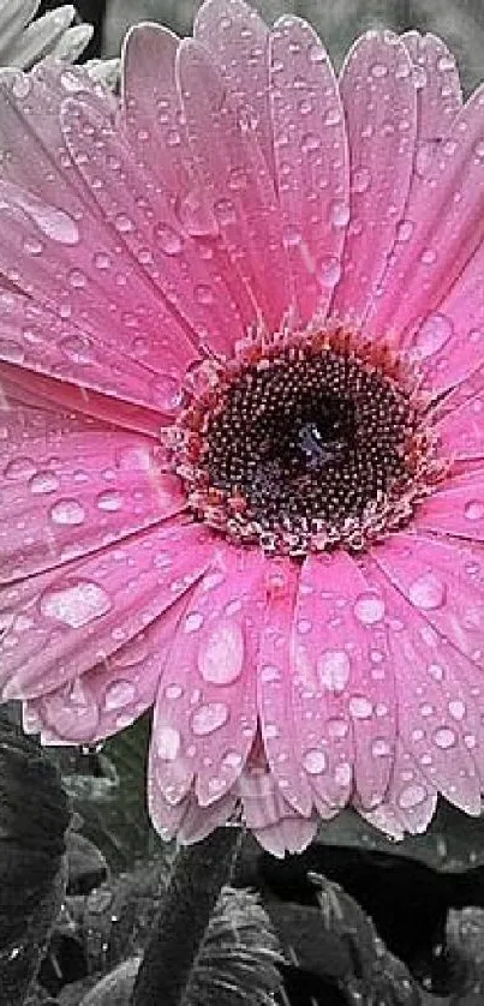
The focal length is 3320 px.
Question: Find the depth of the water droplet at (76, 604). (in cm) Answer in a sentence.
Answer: The depth at the water droplet at (76, 604) is 36.7 cm.

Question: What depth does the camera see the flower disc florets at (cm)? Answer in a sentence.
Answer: From where the picture was taken, the flower disc florets are about 44.2 cm away.

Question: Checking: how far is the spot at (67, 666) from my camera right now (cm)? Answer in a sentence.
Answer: Seen from the camera, the spot at (67, 666) lies at a depth of 35.9 cm.

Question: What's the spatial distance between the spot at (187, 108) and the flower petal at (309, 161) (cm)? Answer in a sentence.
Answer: Going straight from the spot at (187, 108) to the flower petal at (309, 161) covers 1.9 cm.

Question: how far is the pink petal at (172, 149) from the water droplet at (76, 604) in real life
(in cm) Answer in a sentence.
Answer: Measured point to point, the water droplet at (76, 604) and the pink petal at (172, 149) are 5.9 cm apart.

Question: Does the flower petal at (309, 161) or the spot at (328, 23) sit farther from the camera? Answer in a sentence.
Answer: Between the flower petal at (309, 161) and the spot at (328, 23), the one lying at greater depth is the spot at (328, 23).

